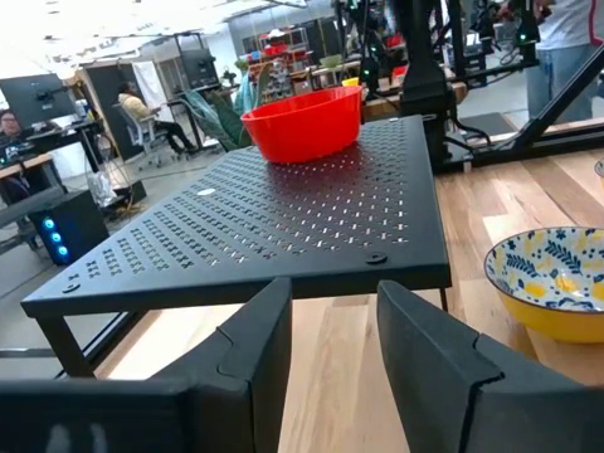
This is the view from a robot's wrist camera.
Q: does the patterned bowl at (585, 281) fall within 5 inches of gripper tips
Format: JSON
A: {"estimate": false}
